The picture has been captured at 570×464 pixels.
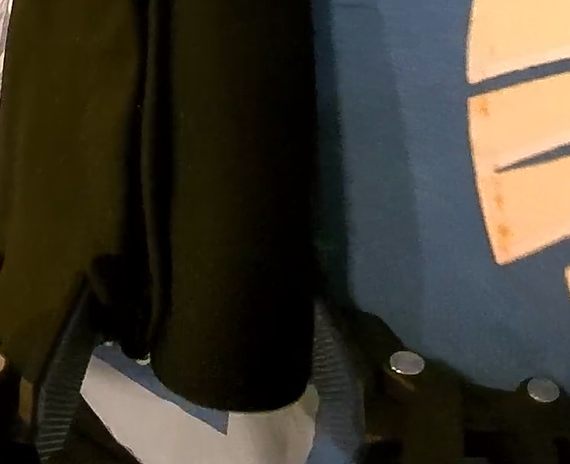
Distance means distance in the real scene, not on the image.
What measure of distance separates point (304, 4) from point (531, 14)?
60 mm

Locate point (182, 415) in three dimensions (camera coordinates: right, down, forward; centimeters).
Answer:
(-3.6, 7.2, 17.2)

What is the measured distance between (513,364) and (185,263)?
0.074 meters

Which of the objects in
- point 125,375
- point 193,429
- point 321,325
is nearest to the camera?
point 321,325

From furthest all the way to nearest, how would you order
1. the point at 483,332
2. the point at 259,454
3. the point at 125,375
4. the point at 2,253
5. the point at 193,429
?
1. the point at 2,253
2. the point at 125,375
3. the point at 193,429
4. the point at 259,454
5. the point at 483,332

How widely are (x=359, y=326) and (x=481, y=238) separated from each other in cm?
3.1

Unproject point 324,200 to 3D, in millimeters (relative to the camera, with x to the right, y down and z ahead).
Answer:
(10, -8, 120)

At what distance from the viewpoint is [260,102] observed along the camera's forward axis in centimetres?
10.3

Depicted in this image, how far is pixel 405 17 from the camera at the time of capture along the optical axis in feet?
0.320

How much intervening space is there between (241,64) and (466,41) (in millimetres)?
50

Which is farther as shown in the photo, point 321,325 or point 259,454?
point 259,454

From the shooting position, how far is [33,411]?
0.221 feet

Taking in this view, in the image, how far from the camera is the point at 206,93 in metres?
0.103

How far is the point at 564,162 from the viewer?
7.3 centimetres

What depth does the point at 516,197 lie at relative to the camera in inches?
3.19

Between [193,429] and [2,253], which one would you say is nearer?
[193,429]

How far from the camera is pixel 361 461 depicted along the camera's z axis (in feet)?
0.243

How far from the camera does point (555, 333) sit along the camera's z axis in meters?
0.075

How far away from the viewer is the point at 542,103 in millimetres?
76

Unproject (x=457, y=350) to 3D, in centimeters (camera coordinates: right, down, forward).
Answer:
(3.5, 2.5, 9.1)

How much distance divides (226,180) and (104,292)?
4.1 cm

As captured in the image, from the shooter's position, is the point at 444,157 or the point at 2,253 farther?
the point at 2,253
